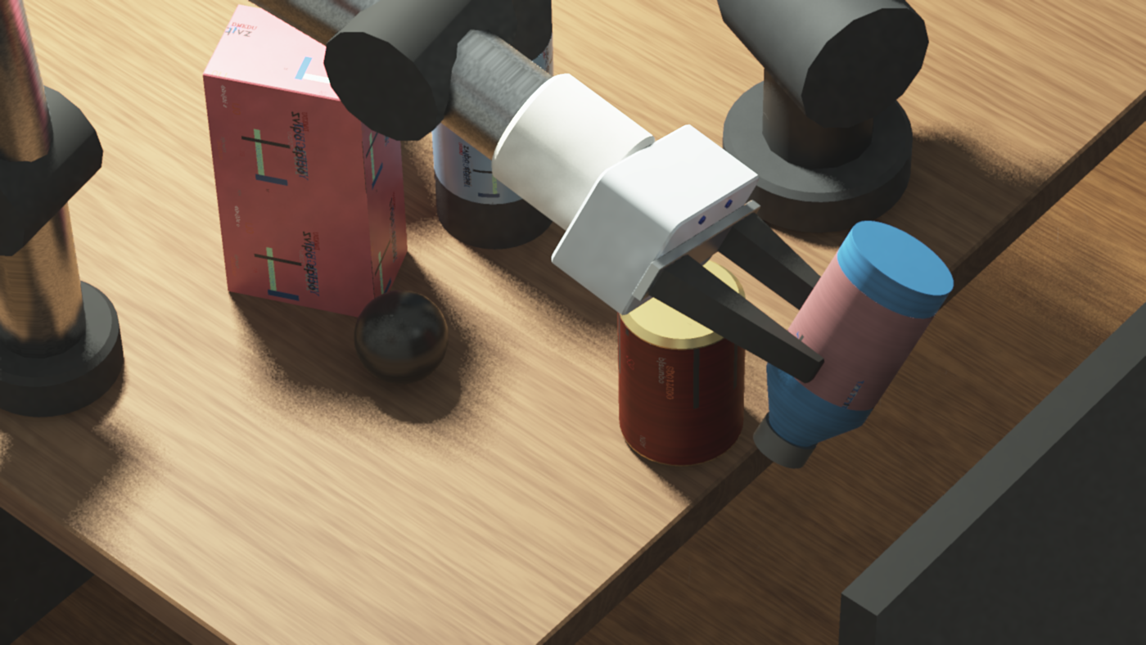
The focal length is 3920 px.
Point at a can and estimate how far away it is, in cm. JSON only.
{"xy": [679, 383], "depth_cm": 225.2}
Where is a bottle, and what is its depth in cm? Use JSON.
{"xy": [853, 338], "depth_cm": 191.3}
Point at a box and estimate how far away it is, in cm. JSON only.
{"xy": [298, 174], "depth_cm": 231.8}
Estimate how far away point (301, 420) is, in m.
2.34
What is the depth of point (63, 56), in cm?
256.1
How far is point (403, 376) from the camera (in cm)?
233.0
